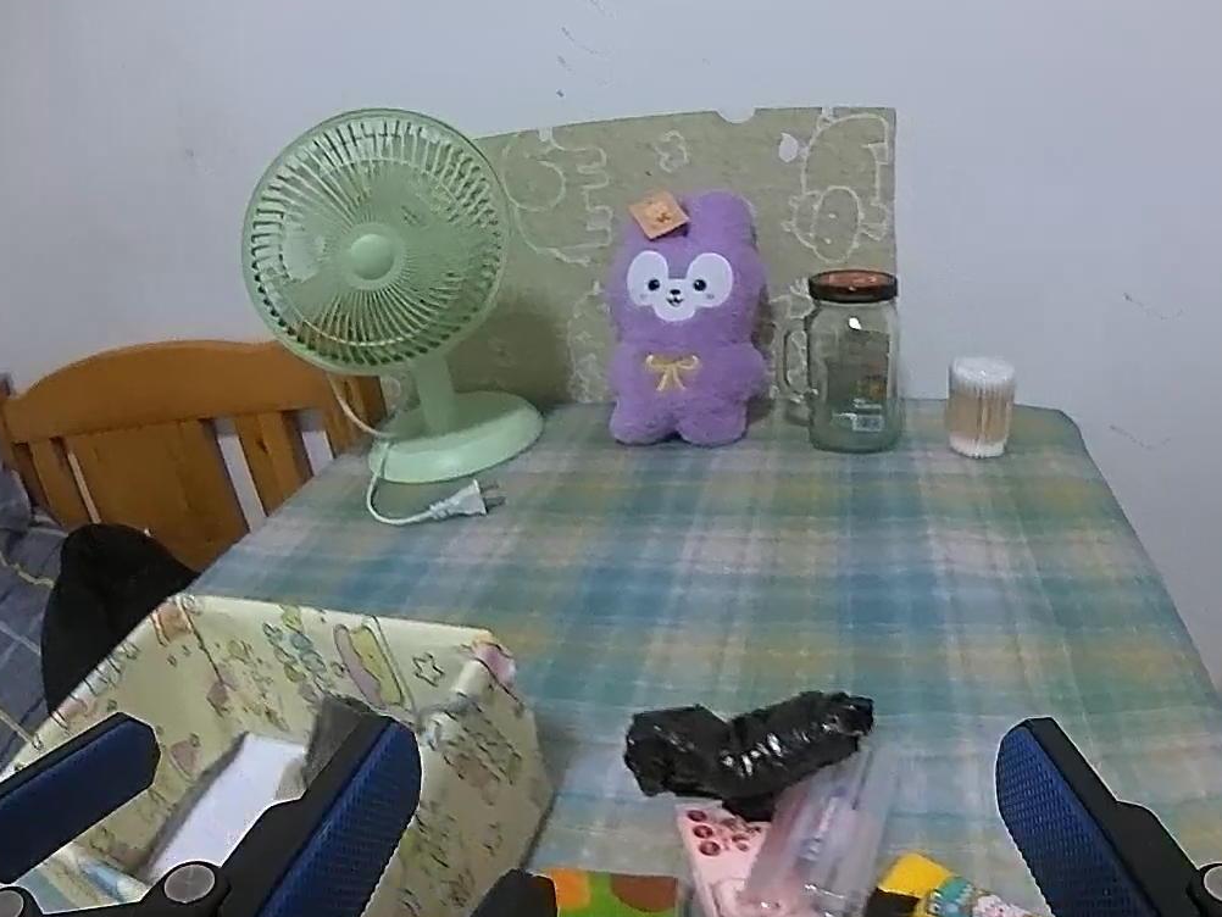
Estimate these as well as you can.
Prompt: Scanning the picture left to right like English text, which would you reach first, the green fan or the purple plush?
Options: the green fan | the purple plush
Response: the green fan

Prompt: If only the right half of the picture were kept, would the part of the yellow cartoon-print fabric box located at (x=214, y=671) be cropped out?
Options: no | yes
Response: yes

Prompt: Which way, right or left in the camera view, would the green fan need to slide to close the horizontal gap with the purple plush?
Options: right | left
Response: right

